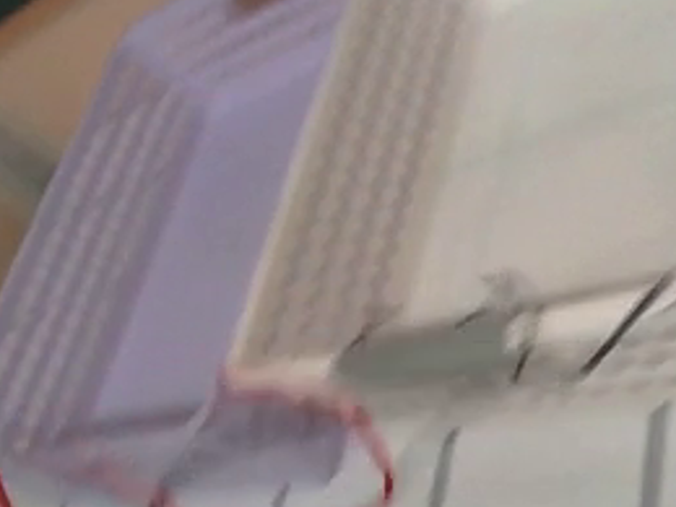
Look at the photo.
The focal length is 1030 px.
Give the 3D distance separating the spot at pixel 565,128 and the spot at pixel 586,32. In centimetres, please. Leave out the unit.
6.0
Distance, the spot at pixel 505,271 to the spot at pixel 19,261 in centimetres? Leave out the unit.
32.9
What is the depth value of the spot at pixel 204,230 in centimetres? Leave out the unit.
68.6
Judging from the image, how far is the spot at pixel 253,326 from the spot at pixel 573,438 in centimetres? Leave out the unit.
13.9
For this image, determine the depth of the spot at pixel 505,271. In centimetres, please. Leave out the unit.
45.8
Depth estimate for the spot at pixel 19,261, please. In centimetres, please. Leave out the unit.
65.1
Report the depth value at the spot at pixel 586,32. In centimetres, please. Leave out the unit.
51.3
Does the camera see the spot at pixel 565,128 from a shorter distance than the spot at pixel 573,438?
nope
